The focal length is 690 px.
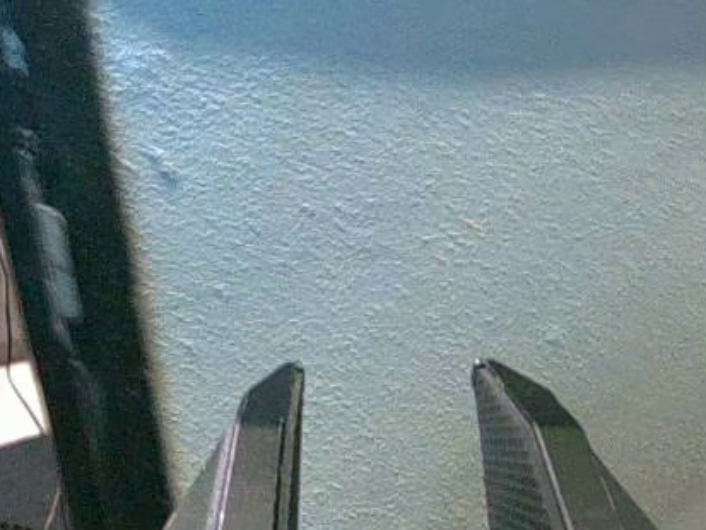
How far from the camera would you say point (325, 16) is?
26.0 cm

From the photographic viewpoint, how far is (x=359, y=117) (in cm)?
28.3

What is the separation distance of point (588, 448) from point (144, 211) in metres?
0.19

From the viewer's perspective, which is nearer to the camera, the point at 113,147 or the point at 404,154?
the point at 113,147

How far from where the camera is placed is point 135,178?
0.779ft

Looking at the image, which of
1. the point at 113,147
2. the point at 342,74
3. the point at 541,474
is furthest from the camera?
the point at 342,74

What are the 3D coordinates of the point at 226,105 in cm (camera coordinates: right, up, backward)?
(-4.6, 5.7, -24.9)

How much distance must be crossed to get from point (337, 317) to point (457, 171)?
86mm

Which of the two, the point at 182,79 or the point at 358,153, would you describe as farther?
the point at 358,153

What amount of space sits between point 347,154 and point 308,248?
0.04 meters

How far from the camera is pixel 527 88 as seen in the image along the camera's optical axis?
32.5 centimetres

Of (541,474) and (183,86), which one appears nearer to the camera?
(541,474)

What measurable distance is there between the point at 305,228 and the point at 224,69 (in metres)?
0.07

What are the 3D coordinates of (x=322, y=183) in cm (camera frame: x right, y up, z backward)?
(-1.3, 3.3, -28.3)

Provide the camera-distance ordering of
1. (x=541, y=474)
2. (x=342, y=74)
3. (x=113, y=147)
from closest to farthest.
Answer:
(x=541, y=474) → (x=113, y=147) → (x=342, y=74)

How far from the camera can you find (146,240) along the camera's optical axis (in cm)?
24.7

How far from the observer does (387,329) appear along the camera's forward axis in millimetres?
328

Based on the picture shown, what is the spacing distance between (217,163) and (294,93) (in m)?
0.04

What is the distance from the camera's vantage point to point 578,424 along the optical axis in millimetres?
90

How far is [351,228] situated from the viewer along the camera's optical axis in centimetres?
29.9

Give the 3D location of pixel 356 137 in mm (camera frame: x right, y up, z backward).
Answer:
(1, 52, -286)

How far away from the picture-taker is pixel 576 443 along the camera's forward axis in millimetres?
85
